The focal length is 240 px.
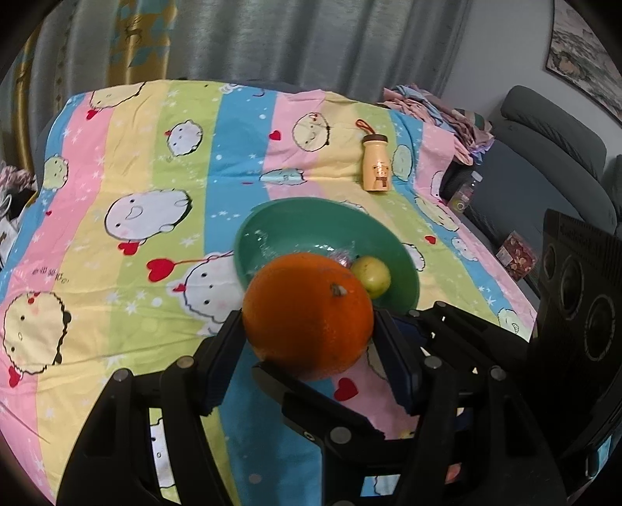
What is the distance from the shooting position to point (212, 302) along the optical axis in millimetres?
256

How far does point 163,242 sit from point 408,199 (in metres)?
0.58

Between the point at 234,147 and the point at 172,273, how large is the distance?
0.31m

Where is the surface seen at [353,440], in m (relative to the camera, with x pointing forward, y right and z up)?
(0.058, 0.013, -0.059)

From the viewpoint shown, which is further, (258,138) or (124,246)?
(258,138)

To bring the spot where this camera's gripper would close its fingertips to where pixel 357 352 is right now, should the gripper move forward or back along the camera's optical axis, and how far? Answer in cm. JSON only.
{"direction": "back", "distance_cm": 3.5}

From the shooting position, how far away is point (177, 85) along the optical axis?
0.35 m

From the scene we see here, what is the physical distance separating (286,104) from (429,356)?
548mm

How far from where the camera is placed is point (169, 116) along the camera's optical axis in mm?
357

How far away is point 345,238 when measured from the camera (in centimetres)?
34.0

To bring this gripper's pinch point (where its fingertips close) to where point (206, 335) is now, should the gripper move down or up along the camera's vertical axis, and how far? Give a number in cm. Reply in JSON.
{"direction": "down", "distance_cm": 5.0}

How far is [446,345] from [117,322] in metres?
0.31

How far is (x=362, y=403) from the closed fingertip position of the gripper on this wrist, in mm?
150

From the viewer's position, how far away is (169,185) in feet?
1.35

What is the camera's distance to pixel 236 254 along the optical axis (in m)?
0.21

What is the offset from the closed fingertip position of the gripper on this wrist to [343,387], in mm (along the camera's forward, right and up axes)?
(88, 32, -102)

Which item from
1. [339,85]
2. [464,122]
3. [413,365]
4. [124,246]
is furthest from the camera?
[339,85]

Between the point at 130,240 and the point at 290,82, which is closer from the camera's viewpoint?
the point at 130,240

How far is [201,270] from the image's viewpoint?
11.15 inches

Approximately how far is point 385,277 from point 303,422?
23.4cm

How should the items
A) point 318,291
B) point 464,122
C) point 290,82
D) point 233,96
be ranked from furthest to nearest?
1. point 290,82
2. point 464,122
3. point 233,96
4. point 318,291

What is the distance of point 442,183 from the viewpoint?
0.77 m

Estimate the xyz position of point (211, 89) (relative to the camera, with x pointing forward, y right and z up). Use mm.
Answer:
(387, -217, 355)

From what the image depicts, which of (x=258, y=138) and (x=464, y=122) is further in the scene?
(x=464, y=122)

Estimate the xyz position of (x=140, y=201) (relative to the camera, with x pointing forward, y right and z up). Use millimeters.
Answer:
(344, -313, 97)

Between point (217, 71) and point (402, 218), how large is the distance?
79.2 centimetres

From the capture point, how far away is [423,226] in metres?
0.51
